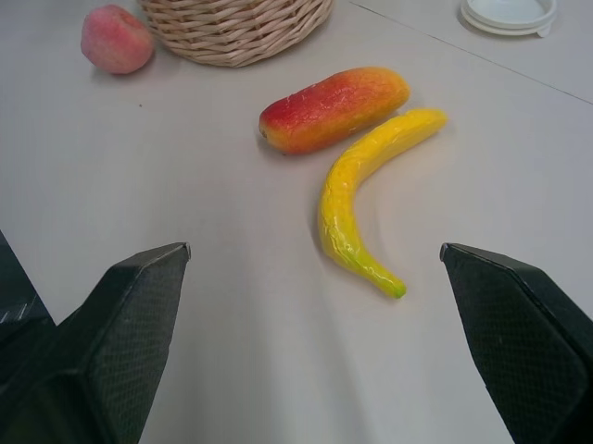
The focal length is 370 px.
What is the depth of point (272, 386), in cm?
19.5
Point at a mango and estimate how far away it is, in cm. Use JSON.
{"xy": [334, 107], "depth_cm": 25.6}
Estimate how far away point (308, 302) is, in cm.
21.8
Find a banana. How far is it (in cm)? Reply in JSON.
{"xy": [340, 197], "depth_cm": 22.2}
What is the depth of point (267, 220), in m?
0.25
